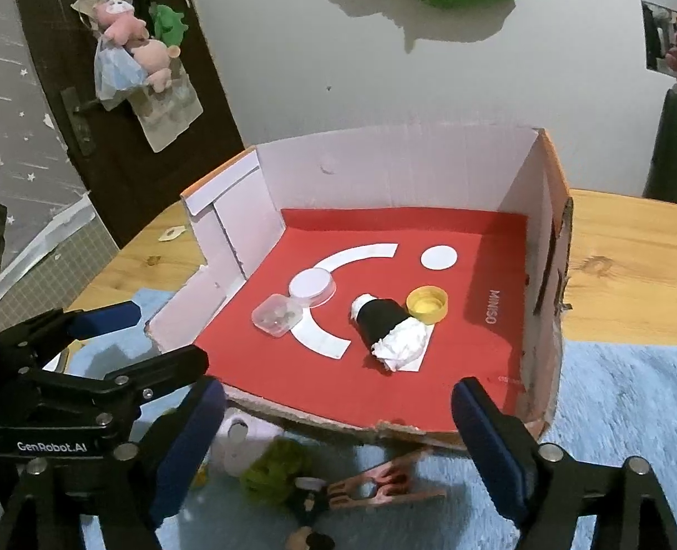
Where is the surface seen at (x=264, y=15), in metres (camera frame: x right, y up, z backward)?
(-0.295, 1.065, -1.083)

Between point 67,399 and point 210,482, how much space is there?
4.75 inches

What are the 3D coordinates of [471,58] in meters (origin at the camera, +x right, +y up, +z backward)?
(0.455, 0.748, -0.942)

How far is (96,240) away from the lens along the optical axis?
928 mm

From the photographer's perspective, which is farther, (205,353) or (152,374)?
(205,353)

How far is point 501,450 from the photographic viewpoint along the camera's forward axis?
7.1 cm

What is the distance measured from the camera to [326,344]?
24.8 centimetres

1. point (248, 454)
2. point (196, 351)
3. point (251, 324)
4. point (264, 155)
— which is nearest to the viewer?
point (196, 351)

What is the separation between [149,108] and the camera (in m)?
1.054

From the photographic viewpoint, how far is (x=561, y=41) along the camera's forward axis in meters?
0.742

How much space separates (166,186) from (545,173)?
1.348m

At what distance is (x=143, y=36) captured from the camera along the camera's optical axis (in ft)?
2.837

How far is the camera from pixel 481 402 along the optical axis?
0.093 meters

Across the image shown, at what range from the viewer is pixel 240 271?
341mm

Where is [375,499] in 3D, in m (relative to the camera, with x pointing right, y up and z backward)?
(0.019, -0.115, -0.147)

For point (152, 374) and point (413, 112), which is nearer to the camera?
point (152, 374)

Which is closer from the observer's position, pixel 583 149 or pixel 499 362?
pixel 499 362

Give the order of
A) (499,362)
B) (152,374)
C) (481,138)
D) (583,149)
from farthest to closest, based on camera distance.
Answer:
(583,149), (481,138), (499,362), (152,374)

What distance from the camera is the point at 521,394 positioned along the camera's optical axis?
0.168 metres

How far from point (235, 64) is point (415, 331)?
1561mm

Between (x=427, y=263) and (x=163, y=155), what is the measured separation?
1.279 meters

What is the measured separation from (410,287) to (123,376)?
0.717ft

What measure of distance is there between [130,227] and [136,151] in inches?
11.55
